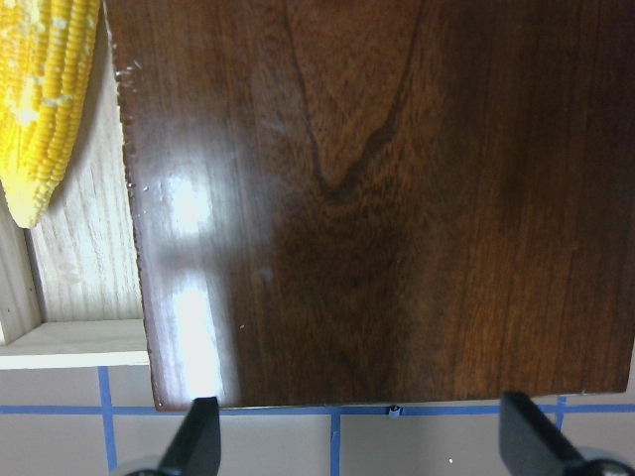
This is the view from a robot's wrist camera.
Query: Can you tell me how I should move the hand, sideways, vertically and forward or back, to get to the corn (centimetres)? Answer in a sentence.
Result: 15.9cm left, 15.6cm up and 10.0cm forward to get there.
